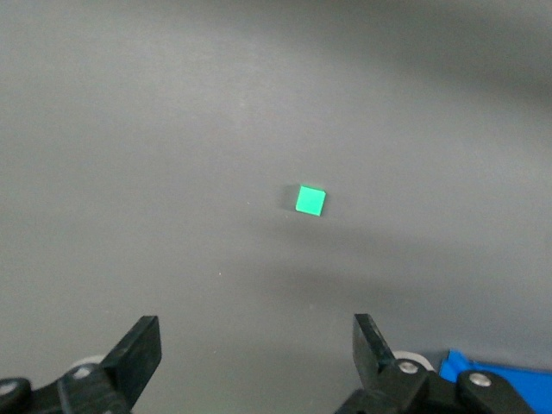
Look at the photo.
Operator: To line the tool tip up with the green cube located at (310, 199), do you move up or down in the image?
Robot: The answer is up.
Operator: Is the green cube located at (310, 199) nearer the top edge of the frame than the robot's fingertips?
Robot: Yes.
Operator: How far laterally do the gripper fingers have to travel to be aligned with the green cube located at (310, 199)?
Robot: Should be 2.3 in right.
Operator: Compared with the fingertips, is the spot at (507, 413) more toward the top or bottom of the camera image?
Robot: The spot at (507, 413) is closer to the bottom edge than the fingertips.
